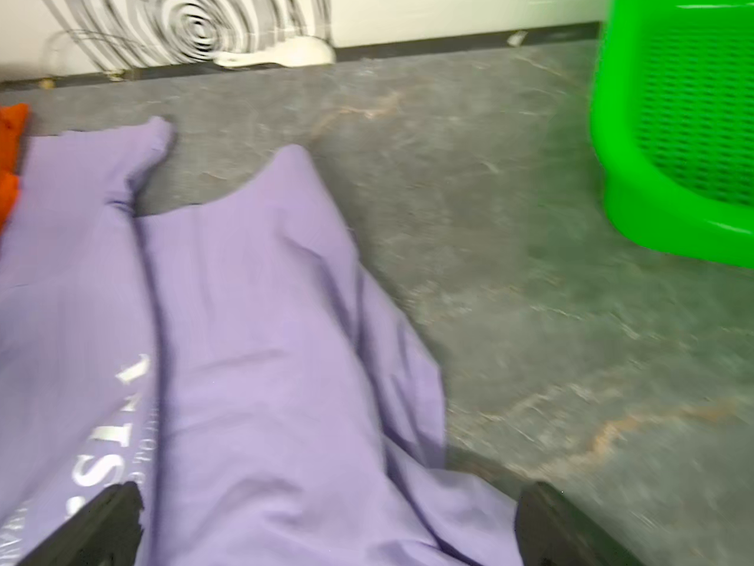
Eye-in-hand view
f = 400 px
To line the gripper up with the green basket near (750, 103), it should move 29.2 cm right and 6.7 cm up.
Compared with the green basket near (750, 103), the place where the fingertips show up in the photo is lower.
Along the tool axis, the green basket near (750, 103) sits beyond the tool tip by 23.6 cm.
